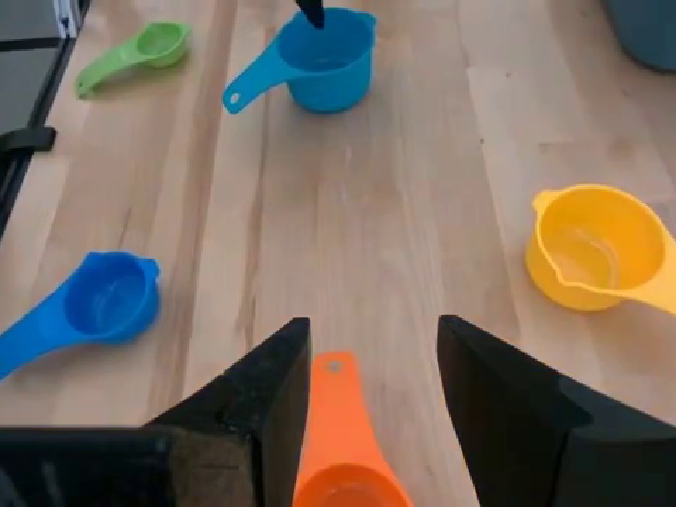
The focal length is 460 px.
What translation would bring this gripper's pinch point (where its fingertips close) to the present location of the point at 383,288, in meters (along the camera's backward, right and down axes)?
(-0.229, 0.025, 0.006)

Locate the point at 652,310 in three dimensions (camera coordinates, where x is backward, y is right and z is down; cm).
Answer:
(-31.4, 21.6, 3.9)

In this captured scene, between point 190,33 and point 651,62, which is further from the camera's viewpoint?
point 190,33

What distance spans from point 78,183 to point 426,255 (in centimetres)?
31.6

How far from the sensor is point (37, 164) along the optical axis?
16.65 inches

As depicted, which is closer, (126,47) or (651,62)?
(651,62)

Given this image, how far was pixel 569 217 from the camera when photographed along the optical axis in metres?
0.326

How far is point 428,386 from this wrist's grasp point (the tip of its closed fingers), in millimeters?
212

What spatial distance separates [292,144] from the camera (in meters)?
0.409

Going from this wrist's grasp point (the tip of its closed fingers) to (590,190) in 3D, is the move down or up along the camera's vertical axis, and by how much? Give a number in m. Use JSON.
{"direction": "up", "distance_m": 0.061}

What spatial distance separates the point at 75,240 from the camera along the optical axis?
379 millimetres

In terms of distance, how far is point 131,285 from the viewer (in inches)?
13.52

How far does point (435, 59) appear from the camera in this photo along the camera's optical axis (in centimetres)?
44.2

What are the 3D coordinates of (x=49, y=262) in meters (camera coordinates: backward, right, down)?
(-0.371, -0.240, 0.008)

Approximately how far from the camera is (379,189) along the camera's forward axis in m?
0.379

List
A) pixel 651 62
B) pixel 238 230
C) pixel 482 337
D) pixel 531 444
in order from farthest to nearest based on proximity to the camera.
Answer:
pixel 651 62
pixel 238 230
pixel 482 337
pixel 531 444

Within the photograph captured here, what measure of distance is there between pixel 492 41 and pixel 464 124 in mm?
112

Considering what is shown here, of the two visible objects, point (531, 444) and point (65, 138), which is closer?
point (531, 444)

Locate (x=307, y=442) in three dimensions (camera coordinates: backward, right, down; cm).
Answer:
(-25.8, -1.7, 10.8)

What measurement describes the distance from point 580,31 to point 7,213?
0.564m

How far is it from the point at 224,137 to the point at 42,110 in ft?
0.673

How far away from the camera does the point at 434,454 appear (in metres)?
0.283

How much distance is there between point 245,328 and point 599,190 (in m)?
0.262

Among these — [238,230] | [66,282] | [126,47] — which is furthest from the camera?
[126,47]

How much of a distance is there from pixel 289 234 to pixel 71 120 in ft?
0.881

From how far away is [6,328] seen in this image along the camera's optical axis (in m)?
0.345

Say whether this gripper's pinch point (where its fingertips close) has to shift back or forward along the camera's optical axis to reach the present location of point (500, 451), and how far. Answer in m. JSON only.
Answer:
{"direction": "back", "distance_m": 0.034}
